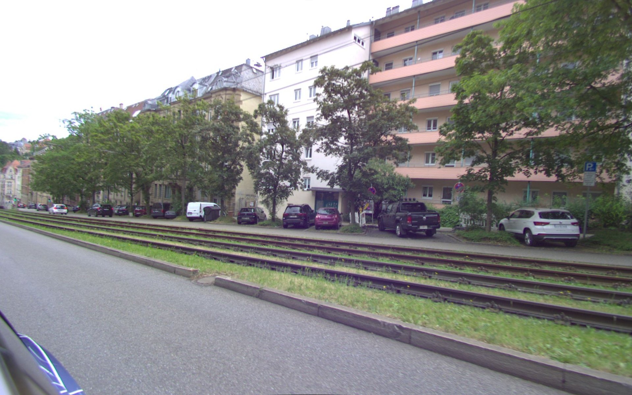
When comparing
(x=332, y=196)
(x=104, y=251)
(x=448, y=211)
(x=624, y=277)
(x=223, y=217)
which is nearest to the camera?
(x=624, y=277)

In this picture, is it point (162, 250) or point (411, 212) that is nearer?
point (162, 250)

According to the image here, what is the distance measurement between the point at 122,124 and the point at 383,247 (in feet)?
135

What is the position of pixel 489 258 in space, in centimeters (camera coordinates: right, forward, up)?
(469, 861, -158)

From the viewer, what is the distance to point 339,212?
23780mm

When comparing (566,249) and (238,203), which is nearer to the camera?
(566,249)

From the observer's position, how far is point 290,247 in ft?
35.8

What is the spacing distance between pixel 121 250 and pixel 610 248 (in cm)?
1693

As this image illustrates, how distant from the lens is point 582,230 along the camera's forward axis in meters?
13.1

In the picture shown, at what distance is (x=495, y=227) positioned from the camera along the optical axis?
15968 millimetres

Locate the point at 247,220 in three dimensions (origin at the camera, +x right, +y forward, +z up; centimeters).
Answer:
(-520, 2678, -193)

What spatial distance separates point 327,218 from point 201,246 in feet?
37.5

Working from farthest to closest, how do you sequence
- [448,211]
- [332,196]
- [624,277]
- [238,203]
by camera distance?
[238,203]
[332,196]
[448,211]
[624,277]

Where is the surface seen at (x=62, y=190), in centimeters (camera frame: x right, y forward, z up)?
(-4893, 6449, 113)

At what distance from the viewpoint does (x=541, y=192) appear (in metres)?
22.2

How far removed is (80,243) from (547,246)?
57.5 feet

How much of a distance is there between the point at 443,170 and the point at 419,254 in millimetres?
18479

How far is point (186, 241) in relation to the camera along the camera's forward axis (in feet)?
40.8

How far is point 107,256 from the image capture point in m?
9.26

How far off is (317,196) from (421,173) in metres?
9.22

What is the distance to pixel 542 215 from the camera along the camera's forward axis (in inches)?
527

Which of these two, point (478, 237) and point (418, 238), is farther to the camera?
point (418, 238)

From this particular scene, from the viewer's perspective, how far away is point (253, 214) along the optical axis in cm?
2672
